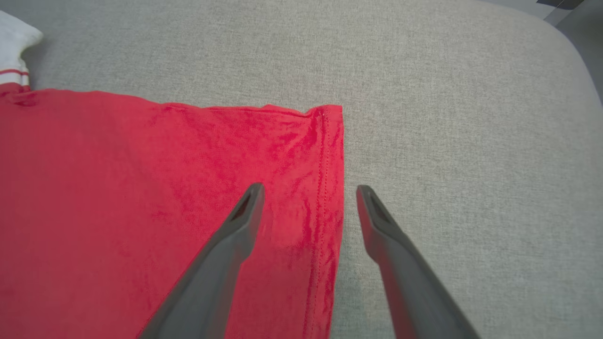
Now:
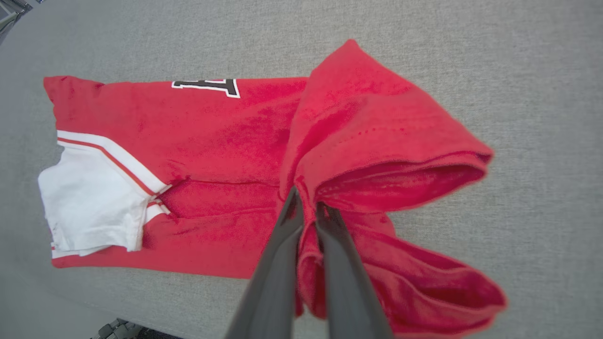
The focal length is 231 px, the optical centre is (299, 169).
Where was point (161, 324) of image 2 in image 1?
out of view
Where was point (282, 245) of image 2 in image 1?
on the gripper
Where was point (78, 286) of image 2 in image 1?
out of view
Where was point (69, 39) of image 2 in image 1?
out of view
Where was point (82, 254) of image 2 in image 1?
out of view
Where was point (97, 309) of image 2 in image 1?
out of view
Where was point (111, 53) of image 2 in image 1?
out of view
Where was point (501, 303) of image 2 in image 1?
out of view
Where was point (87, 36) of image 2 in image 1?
out of view
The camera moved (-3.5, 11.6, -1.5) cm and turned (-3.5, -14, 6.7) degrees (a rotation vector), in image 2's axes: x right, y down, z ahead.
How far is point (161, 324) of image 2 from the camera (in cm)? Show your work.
In image 1: out of view, so can't triangulate
Depth ≈ 20.2 cm
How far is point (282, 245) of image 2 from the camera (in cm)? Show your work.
In image 1: it moves with the camera, so can't triangulate
Depth ≈ 7.1 cm
